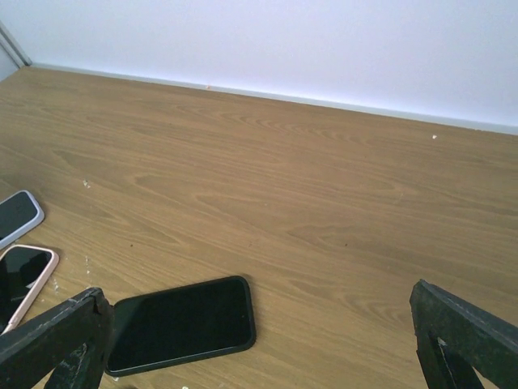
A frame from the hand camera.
Need to know: does aligning with the pale phone case at column 40, row 281 require a leftward move of the jaws? Reply YES or NO.
YES
What forward advance puts the fingertips level with the pale phone case at column 40, row 281? Say it as you would aloud.
twenty-two centimetres
